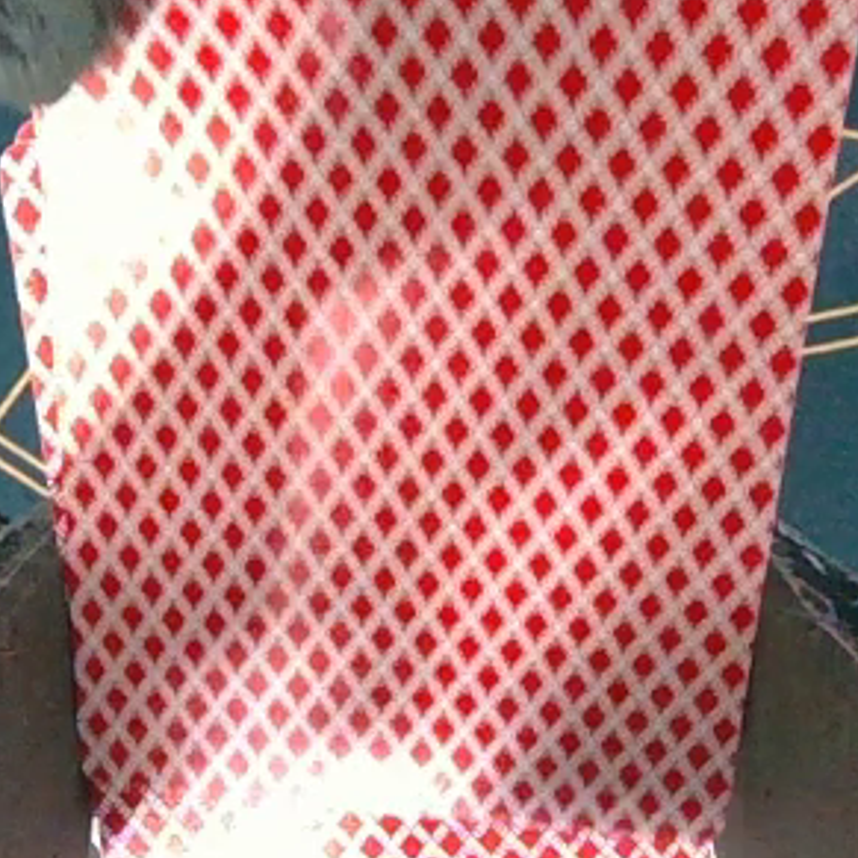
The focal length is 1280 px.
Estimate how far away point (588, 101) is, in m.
0.10
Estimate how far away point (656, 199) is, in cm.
10.0
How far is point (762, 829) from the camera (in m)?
0.10
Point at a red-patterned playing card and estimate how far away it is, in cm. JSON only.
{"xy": [417, 199], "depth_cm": 10.0}
